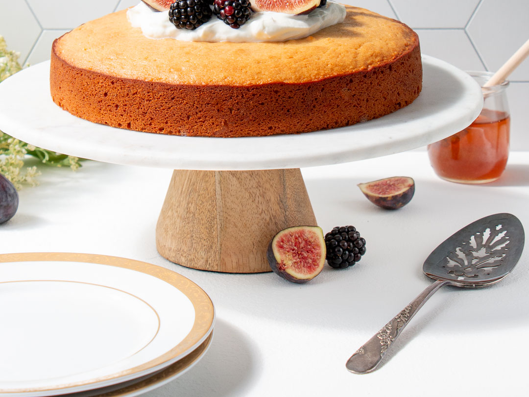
Prompt: How far from the silver cake server at x=455, y=269 is the glass jar of honey at x=477, y=141?
(A) 7.5in
(B) 3.6in
Response: A

Prompt: How far from the spot at pixel x=206, y=92 is the spot at pixel x=483, y=282?
(A) 7.8in
(B) 14.4in
(C) 26.5in
Response: A

Prompt: How far from the round golden cake at x=235, y=80 is the marble cake stand at x=234, y=170?
(A) 1.2in
(B) 2.1in
(C) 3.6in
Response: B

